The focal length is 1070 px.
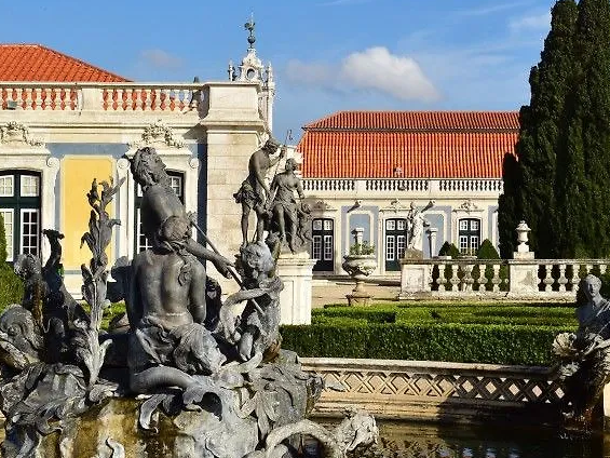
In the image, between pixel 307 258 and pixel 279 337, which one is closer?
pixel 279 337

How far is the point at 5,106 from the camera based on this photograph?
23.7m

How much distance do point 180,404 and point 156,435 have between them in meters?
0.24

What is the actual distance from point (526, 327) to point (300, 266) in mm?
3819

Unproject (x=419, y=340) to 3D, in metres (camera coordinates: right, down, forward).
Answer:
(1.38, 1.35, 12.75)

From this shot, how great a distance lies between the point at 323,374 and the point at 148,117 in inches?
503

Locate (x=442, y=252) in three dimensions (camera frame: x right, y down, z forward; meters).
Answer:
(5.35, 0.90, 41.40)

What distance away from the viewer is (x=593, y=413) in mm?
10437

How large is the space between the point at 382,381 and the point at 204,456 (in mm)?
5456

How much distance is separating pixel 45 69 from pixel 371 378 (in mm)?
18516

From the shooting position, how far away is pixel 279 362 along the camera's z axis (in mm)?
7600

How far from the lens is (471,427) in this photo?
11.0 meters

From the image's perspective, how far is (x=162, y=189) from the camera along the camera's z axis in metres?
7.39

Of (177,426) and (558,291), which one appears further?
(558,291)

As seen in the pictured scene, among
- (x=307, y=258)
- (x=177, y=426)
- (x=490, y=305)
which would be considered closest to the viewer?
(x=177, y=426)

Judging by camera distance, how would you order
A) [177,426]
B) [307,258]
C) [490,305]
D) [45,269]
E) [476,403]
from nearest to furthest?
[177,426] < [45,269] < [476,403] < [307,258] < [490,305]

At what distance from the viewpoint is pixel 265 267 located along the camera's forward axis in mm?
7406

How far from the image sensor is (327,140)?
50.1 metres

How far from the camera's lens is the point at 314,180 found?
4737 cm

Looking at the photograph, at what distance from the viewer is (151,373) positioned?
6631 mm

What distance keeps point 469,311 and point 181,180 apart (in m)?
8.11

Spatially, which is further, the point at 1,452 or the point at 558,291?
the point at 558,291

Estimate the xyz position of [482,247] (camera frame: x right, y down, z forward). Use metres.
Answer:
(6.54, 0.69, 39.06)
